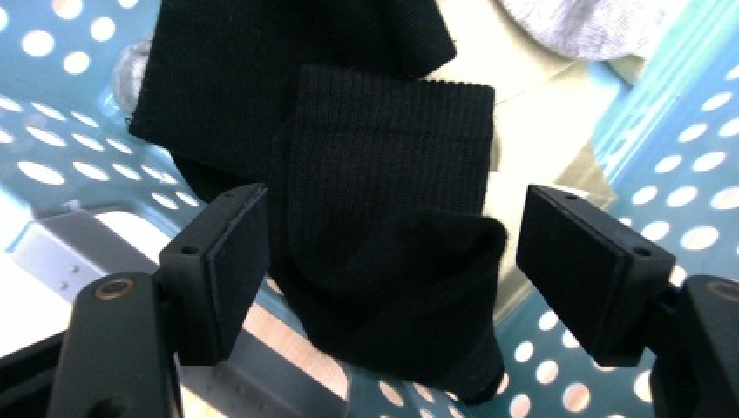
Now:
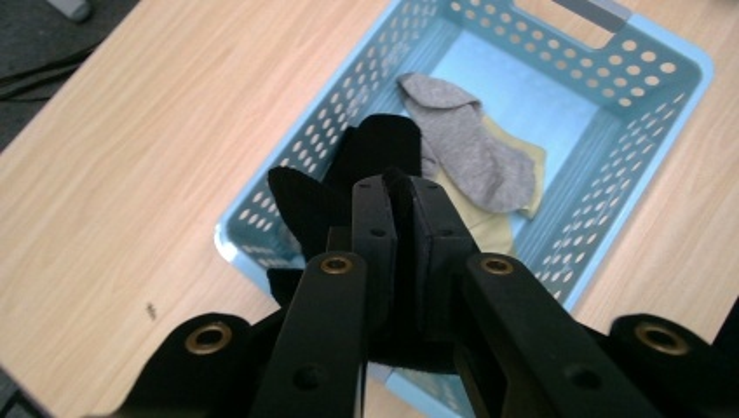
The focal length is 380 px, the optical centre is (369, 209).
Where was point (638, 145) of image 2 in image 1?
out of view
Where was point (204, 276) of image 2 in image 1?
out of view
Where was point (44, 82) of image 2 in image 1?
out of view
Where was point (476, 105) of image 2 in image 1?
out of view
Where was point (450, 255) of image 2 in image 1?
on the gripper
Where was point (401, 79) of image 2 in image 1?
out of view
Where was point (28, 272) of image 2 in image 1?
out of view
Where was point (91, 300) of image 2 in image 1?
out of view
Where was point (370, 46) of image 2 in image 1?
out of view
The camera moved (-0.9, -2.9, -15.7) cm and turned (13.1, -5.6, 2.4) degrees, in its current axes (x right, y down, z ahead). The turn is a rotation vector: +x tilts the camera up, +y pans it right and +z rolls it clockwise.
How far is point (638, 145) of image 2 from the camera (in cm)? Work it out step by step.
Match in image 1: out of view, so can't triangulate
Depth ≈ 27.1 cm
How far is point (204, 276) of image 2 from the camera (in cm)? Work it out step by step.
Match in image 1: out of view, so can't triangulate
Depth ≈ 32.6 cm
